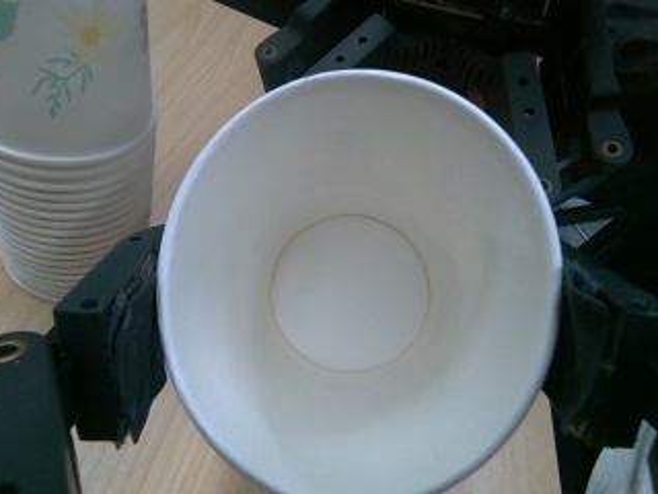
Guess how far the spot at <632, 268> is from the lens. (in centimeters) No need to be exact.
44 cm from the camera.
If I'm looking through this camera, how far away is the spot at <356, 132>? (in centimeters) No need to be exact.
Estimated at 10 cm.
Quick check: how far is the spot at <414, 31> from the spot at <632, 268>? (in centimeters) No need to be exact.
approx 40 cm
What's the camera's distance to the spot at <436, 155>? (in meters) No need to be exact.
Its depth is about 0.09 m.
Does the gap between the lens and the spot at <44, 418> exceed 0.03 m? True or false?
True.
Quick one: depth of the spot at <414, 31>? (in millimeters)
Roughly 153 mm.
